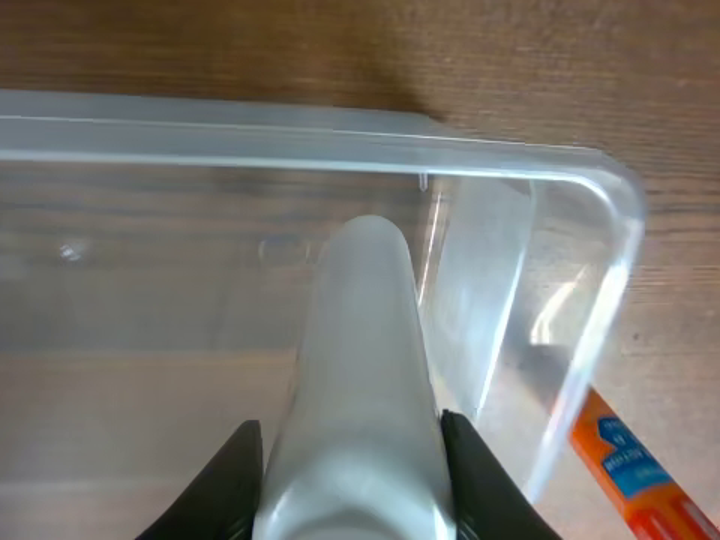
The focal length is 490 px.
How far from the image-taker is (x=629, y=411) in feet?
0.973

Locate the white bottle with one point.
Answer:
(360,314)

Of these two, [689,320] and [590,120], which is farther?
[689,320]

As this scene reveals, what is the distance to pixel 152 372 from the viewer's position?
0.737ft

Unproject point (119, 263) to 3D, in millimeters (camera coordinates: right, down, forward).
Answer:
(-101, -3, 196)

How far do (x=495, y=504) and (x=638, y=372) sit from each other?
0.259m

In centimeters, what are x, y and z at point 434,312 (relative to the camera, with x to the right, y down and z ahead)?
(3.5, 2.0, 23.6)

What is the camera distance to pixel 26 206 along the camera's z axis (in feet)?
0.587

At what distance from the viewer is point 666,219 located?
0.774 ft

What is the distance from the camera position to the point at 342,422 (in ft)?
0.246

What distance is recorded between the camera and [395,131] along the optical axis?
0.588 feet

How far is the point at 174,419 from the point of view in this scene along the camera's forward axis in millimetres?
240

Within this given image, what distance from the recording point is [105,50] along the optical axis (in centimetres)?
16.1

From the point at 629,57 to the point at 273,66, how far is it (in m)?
0.139

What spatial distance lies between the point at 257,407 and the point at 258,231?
97 mm

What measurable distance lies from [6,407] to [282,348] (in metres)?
0.135

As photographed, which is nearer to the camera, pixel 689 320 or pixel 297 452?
pixel 297 452

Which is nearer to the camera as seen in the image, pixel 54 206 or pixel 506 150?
pixel 506 150
